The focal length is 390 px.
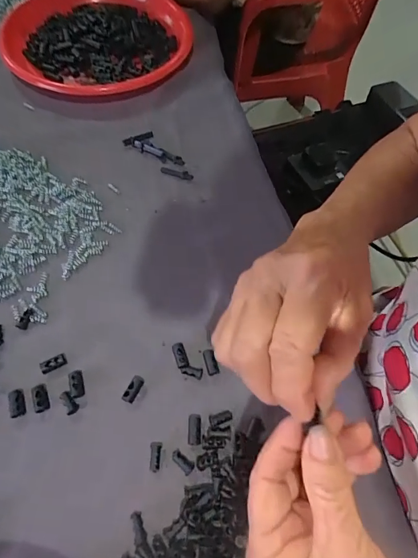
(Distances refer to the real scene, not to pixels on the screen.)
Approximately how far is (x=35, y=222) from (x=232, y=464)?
268mm

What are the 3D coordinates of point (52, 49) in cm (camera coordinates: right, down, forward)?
(-18.5, -27.2, 46.2)

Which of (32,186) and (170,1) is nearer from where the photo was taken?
(32,186)

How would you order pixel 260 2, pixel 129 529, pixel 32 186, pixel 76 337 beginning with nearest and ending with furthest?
pixel 129 529, pixel 76 337, pixel 32 186, pixel 260 2

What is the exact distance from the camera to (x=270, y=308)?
0.193 m

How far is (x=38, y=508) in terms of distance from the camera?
10.36 inches

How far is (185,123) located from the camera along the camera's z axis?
430 mm

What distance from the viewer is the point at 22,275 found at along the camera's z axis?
0.337m

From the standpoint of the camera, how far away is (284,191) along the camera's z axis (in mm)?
580

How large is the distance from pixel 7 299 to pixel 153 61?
32.5 cm

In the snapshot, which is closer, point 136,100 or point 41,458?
point 41,458

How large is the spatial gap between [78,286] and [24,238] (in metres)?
0.072

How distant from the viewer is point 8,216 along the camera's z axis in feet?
1.196

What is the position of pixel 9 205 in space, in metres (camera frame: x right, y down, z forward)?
(-0.188, -0.069, 0.368)

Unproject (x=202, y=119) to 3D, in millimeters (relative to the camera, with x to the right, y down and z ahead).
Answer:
(-8, -176, 433)

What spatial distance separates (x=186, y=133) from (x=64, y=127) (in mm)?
131

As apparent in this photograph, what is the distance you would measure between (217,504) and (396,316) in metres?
0.173

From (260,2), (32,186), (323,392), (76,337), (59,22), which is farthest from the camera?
(260,2)

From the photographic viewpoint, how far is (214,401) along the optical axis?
0.297m

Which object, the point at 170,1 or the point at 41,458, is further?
the point at 170,1

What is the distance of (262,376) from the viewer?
0.190 metres

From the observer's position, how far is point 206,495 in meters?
0.262

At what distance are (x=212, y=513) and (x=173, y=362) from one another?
4.19 inches
